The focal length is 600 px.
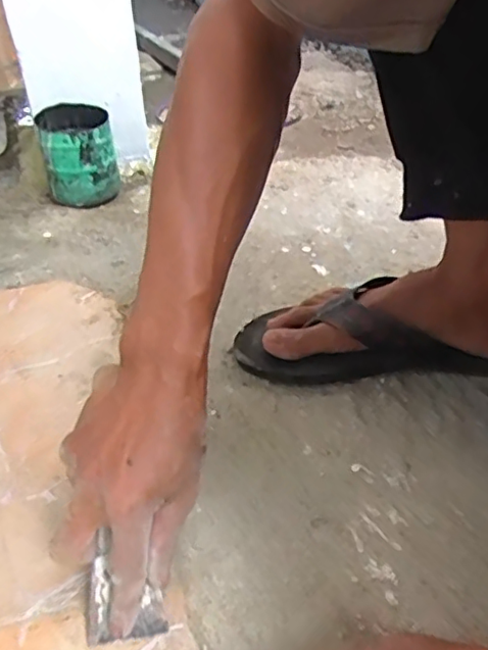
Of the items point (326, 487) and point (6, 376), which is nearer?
point (326, 487)

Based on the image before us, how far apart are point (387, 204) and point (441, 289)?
349 mm

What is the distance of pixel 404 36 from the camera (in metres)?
0.359

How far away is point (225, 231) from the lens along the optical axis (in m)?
0.381

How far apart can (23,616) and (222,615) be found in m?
0.126

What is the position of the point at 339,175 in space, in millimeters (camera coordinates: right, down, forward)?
(142, -221, 906)

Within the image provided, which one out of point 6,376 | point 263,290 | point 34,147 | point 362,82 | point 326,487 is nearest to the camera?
point 326,487

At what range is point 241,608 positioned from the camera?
0.369 m

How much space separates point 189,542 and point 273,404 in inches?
5.99

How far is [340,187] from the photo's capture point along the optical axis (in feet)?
2.867

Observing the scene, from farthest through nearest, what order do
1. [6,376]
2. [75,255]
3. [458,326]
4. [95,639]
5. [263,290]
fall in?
[75,255], [263,290], [6,376], [458,326], [95,639]

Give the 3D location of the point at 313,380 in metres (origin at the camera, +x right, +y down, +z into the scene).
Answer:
(0.062, 0.049, 0.532)

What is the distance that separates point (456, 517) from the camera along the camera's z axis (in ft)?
1.374

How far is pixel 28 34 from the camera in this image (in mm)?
784

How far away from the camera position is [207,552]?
1.322 ft

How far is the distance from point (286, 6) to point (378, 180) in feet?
1.848

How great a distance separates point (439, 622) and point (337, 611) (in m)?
0.062

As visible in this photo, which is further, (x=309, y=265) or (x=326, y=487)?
(x=309, y=265)

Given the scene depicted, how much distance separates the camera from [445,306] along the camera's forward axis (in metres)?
0.499

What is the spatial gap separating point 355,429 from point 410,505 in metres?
0.081

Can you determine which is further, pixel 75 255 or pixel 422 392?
pixel 75 255

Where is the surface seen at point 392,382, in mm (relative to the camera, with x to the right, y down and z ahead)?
(131, 51, 530)

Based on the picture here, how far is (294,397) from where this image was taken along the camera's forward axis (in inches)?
20.64
